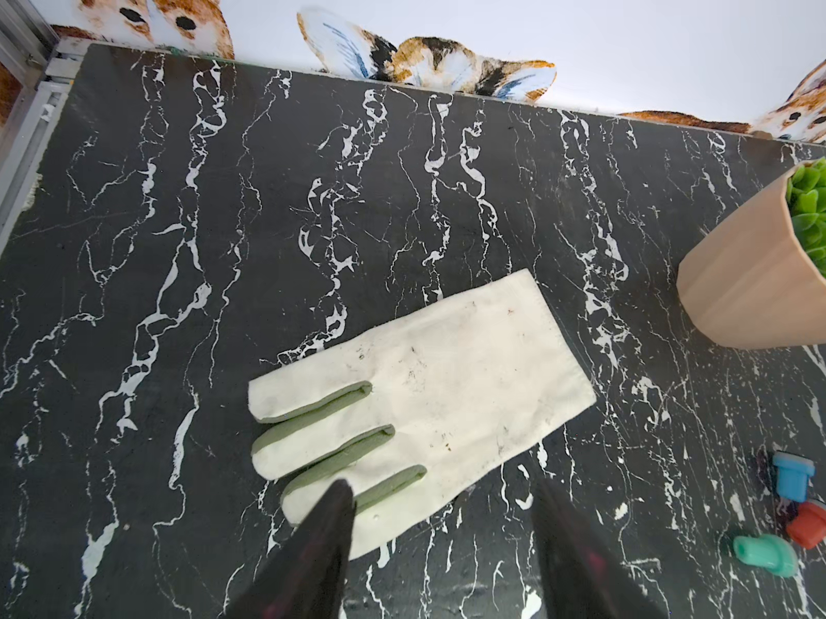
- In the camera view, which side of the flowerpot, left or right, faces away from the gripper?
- Right
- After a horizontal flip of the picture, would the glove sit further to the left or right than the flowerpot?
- Right
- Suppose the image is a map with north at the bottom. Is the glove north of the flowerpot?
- Yes
